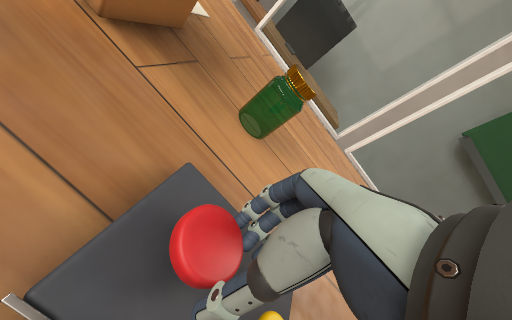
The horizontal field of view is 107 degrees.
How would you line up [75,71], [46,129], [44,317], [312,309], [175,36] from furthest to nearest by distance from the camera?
1. [175,36]
2. [312,309]
3. [75,71]
4. [46,129]
5. [44,317]

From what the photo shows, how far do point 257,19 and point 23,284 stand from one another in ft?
4.962

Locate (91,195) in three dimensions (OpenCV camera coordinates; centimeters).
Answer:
(-12.5, 2.7, 14.5)

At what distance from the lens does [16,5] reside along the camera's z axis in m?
0.171

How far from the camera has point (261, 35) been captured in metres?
0.794

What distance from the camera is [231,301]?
8.8cm

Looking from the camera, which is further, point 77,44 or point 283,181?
point 77,44

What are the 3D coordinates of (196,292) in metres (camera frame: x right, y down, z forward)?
(-0.043, 0.096, 0.138)

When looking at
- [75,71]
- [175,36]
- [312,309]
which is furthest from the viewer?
[175,36]

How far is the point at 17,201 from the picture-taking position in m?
0.117

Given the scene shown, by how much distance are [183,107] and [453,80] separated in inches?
89.80

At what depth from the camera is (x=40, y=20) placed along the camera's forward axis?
18.0 cm

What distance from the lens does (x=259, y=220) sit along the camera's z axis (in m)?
0.154

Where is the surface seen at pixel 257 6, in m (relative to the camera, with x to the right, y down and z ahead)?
(0.011, -1.091, 1.355)

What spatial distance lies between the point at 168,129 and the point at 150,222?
123mm

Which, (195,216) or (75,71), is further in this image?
(75,71)

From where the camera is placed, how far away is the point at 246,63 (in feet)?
1.746

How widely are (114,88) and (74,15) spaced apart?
97 mm

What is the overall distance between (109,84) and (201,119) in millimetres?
110

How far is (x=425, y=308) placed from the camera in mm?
38

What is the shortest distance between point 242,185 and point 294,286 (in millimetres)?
200

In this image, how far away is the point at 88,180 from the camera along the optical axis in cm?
14.8

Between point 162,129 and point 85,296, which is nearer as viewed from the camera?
point 85,296
